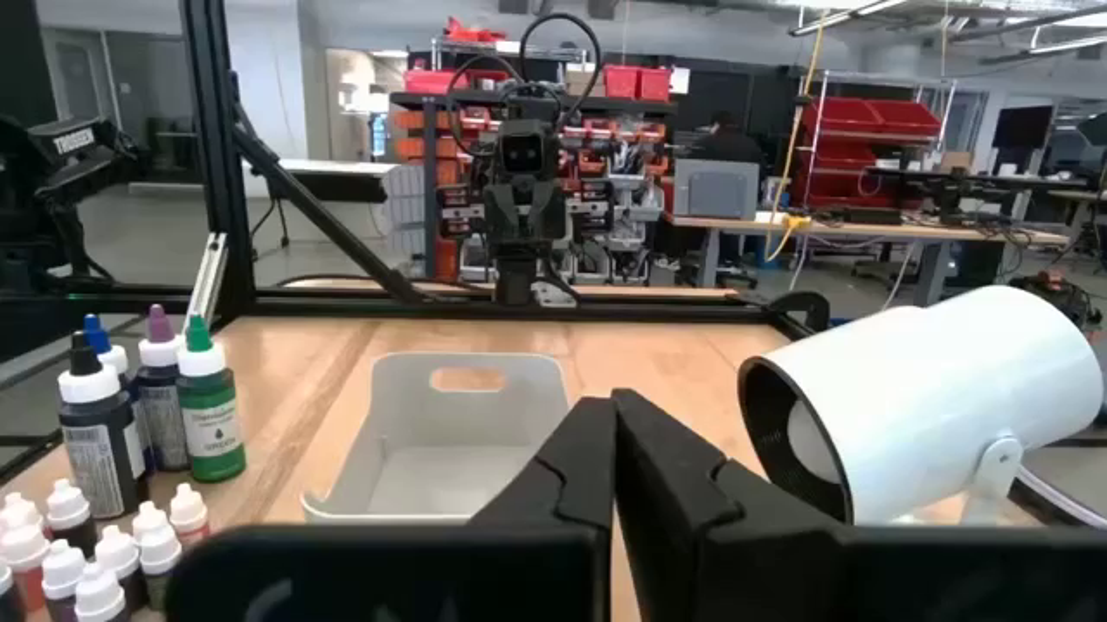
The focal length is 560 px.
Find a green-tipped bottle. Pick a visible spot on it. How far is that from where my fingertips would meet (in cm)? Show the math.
Where the fingertips would meet: pixel (611, 408), depth ≈ 10.9 cm
Green-tipped bottle: pixel (204, 382), depth ≈ 37.0 cm
Forward = object depth - fingertip depth = 37.0 - 10.9 = 26.1 cm
Right of the fingertips ≈ -24.5 cm
Down from the fingertips ≈ 2.8 cm
Straight-line distance = sqrt(forward^2 + right^2 + down^2) = sqrt(26.1^2 + (-24.5)^2 + 2.8^2) = 35.9 cm
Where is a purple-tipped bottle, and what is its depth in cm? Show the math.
Pixel: (156, 380)
Opposite edges: (155, 304), (165, 468)
Span in the image = sqrt((165 - 155)^2 + (468 - 304)^2) = 164 px
Physical span ≈ 11.8 cm
Distance = focal length * physical span / span in the image = 560 * 11.8 / 164 = 40.3 cm
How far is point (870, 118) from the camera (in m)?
4.001
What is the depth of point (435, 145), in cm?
247.4
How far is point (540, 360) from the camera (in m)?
0.422
